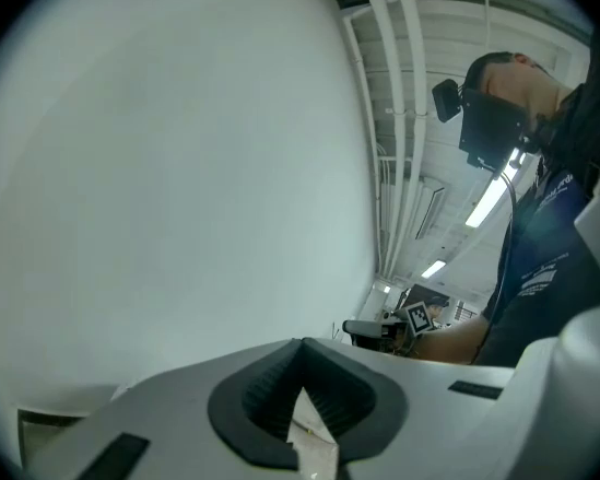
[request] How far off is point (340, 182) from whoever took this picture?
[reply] That's 1.608 metres.
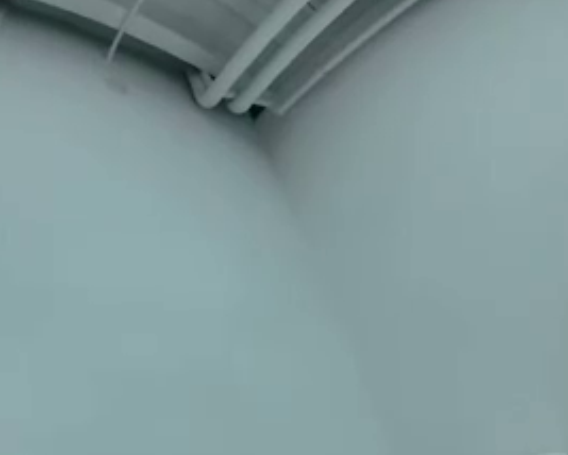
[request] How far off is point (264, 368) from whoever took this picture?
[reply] That's 1.113 metres.
